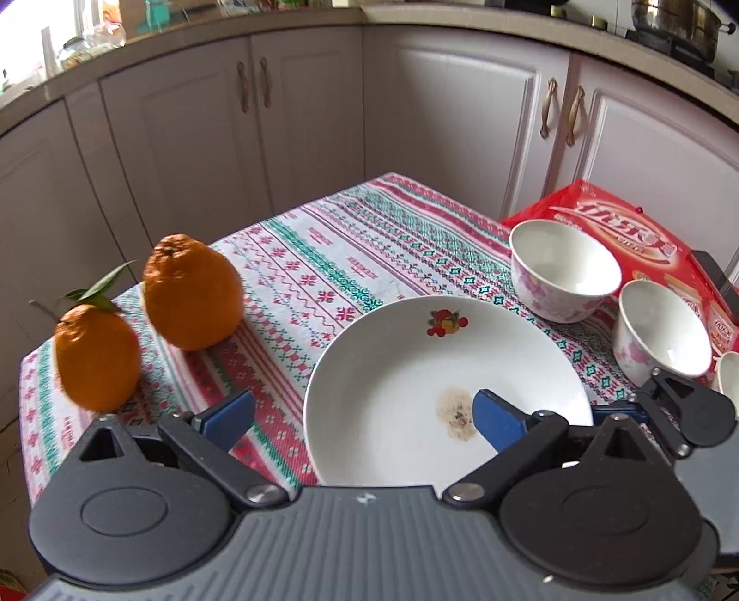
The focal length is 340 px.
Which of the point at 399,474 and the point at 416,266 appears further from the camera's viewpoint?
the point at 416,266

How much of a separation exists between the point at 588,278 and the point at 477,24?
656 millimetres

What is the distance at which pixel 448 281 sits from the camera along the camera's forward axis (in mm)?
320

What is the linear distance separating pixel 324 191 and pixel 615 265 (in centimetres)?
100.1

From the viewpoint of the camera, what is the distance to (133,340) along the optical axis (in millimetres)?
220

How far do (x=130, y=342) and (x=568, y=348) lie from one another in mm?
354

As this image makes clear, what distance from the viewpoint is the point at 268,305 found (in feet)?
0.97

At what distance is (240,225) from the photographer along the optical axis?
0.96m

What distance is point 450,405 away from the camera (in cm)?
22.8

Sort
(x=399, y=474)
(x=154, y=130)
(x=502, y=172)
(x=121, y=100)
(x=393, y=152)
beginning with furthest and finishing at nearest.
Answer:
(x=393, y=152)
(x=502, y=172)
(x=154, y=130)
(x=121, y=100)
(x=399, y=474)

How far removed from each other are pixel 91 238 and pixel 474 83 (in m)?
1.02

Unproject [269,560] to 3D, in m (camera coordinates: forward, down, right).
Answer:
(0.041, 0.038, -0.015)

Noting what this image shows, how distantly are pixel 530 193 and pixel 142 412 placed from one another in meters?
0.87

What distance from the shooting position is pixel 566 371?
210mm

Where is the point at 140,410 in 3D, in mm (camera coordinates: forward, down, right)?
(218, 77, -175)

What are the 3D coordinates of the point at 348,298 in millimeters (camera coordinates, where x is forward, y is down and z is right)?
(304, -11, -16)

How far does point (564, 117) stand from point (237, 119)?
0.79m

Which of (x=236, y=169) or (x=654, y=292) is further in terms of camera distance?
(x=236, y=169)

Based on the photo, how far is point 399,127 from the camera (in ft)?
3.13

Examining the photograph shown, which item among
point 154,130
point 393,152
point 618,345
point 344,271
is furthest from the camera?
point 393,152

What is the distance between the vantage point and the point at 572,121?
561mm

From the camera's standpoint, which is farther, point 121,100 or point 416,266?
point 121,100

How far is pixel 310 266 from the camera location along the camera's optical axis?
336mm
